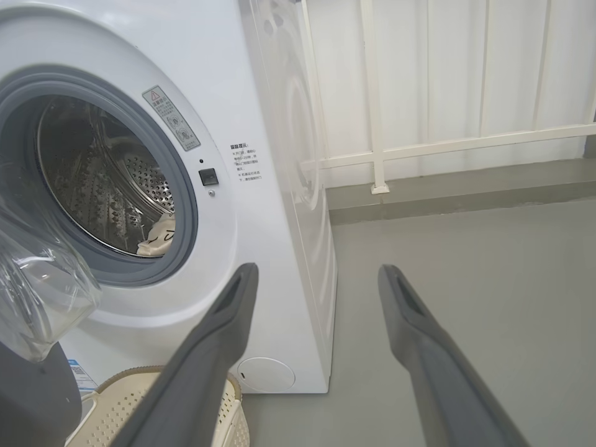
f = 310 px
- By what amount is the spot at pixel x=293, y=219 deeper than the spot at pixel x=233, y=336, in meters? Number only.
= 0.371
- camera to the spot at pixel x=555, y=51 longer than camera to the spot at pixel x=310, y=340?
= Yes
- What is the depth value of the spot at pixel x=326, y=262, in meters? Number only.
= 0.765
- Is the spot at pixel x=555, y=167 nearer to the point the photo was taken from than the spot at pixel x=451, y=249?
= No
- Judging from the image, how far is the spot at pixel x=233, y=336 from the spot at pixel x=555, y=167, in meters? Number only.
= 1.643
